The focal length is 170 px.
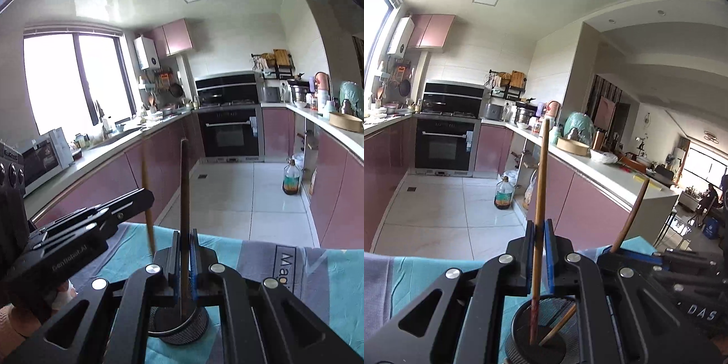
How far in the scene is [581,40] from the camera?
131.0 cm

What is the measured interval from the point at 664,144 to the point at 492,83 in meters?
5.349

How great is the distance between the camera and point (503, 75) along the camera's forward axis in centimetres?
218.5

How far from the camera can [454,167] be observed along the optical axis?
2.006m

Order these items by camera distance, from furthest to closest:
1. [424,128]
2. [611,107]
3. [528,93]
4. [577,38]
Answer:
[611,107]
[528,93]
[424,128]
[577,38]

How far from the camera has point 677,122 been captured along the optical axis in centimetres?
393.0

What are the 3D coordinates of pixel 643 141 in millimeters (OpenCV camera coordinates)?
(2702, -1103, 4119)

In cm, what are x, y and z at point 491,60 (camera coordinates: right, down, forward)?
(-81.0, -185.6, 204.0)

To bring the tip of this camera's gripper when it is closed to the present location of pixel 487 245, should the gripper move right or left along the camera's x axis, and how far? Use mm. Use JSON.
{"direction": "left", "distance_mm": 442}

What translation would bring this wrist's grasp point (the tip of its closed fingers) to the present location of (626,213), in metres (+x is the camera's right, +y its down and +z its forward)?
(0.316, 0.090, 0.478)

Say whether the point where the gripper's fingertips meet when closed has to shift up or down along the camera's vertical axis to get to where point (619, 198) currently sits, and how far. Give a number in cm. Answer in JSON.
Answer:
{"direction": "down", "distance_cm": 3.4}

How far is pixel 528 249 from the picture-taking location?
0.291 ft

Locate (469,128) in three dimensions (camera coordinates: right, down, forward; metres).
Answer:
(-0.933, -0.649, 1.884)

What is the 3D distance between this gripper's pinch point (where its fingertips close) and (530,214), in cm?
130.2

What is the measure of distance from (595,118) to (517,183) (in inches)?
96.76

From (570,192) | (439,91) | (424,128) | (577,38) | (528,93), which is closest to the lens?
(570,192)

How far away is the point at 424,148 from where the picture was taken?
171.2cm

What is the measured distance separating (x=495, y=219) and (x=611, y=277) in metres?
1.587

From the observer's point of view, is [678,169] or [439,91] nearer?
[439,91]

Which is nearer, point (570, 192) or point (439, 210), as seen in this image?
point (570, 192)

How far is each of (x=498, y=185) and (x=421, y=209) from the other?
81.7cm

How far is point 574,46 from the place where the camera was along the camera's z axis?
4.484 feet

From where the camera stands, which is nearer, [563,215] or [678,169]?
[563,215]

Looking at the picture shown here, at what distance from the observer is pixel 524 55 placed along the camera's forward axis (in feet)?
7.264

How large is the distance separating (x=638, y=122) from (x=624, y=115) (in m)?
0.533

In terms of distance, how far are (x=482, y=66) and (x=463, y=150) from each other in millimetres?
1350

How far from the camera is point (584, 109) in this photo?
1.716 metres
